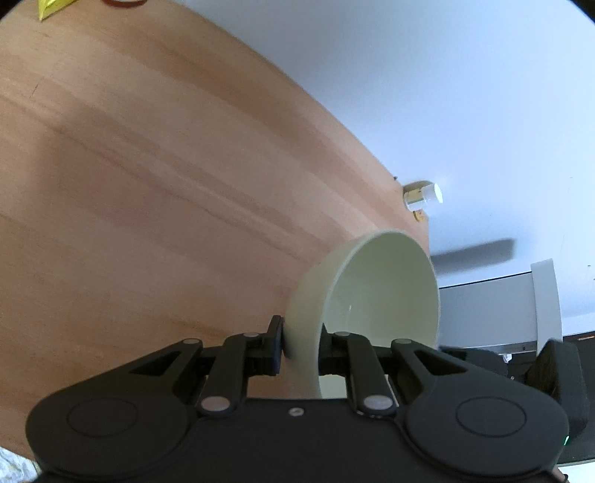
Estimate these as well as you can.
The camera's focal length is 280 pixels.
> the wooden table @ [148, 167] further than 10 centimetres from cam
Yes.
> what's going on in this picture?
a black two-fingered gripper has its fingers on either side of the wall of a pale cream bowl, above a wooden surface with a pale wall or floor beyond it.
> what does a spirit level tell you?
it shows whether a surface is perfectly horizontal or vertical.
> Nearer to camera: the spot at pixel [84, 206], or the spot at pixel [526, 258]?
The spot at pixel [84, 206] is closest.
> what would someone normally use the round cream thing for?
it's a bowl, so it's normally for holding or serving food.
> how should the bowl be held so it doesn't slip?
grip the rim firmly but gently
